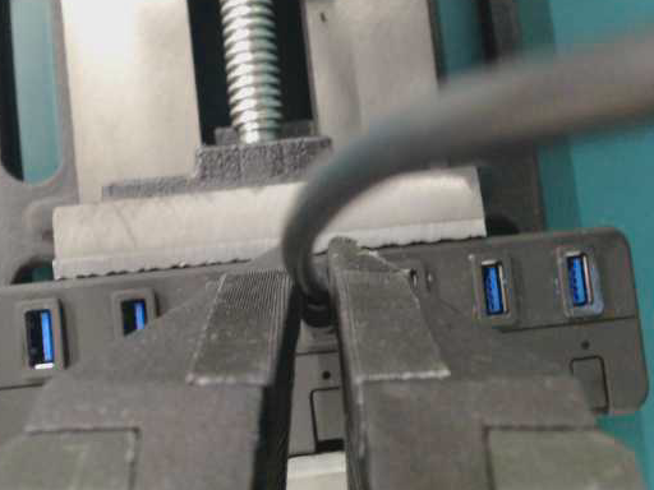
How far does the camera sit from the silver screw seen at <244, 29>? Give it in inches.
8.0 inches
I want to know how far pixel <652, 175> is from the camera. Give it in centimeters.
25.9 centimeters
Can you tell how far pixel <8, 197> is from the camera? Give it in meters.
0.229 meters
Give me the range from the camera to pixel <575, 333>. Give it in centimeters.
19.7 centimeters
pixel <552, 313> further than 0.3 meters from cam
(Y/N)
N
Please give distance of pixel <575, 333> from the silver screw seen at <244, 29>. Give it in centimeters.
10.8 centimeters
